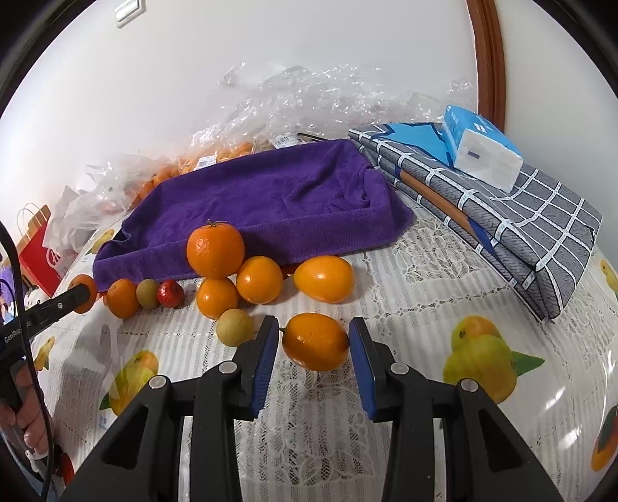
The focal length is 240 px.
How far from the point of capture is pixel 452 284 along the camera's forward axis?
0.154 m

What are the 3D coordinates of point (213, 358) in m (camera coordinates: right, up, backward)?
(-0.068, -0.065, -0.142)

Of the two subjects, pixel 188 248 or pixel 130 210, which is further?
pixel 130 210

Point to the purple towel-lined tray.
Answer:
(270, 201)

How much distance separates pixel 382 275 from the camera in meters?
0.173

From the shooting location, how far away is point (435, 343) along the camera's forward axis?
12.6 centimetres

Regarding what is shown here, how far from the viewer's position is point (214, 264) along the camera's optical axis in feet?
0.476

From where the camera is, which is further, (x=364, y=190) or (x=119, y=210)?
(x=119, y=210)

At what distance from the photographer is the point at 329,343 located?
0.340 ft

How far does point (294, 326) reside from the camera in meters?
0.110

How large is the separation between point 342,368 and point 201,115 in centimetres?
53.8

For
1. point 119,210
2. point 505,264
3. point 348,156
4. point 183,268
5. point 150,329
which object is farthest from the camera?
point 119,210

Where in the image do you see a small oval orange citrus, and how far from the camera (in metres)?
[315, 346], 0.103 metres

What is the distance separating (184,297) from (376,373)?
0.178m

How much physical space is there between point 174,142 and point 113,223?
233 mm

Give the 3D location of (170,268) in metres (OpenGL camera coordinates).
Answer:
(-0.133, -0.005, -0.192)

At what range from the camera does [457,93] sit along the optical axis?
14.30 inches

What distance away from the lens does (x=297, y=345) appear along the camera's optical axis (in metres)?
0.105

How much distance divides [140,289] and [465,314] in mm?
261
